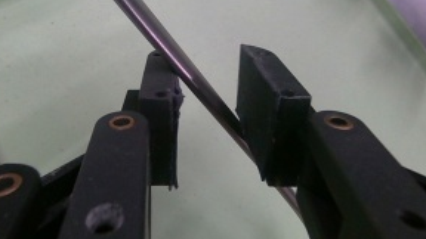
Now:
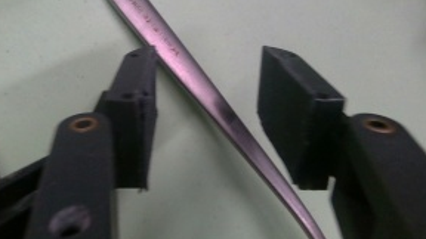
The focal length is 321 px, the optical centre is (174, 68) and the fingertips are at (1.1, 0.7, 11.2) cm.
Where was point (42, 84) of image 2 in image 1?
[37, 94]
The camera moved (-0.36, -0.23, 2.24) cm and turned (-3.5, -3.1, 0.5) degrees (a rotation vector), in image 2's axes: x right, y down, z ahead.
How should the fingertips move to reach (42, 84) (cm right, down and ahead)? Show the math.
Match in image 1: (37, 94)
Lens distortion: small
Corrected for the turn = (37, 94) rotated by (3.5, 3.1, -0.5) degrees = (58, 75)
Disparity in x = 58 - 42 = 16 px
Pixels from centre = 58 - 174 = -116 px
Depth = (focal length * move right - pixels from centre * move ahead) / disparity = (321 * (-0.36) - (-116) * 2.24) / 16 = (-115.56 - (-259.84)) / 16 = 144.28 / 16 = 9.0 cm
Right of the camera = (x - centre x) * depth / focal length = (42 - 174) * 9.0 / 321 = -3.7 cm
Down from the camera = (y - centre y) * depth / focal length = (84 - 68) * 9.0 / 321 = 0.4 cm
Offset = (right, down, depth) - fingertips = (-3.7, 0.4, 9.0) - (1.1, 0.7, 11.2) = (-4.8, -0.3, -2.2) cm
Between the fingers? maybe
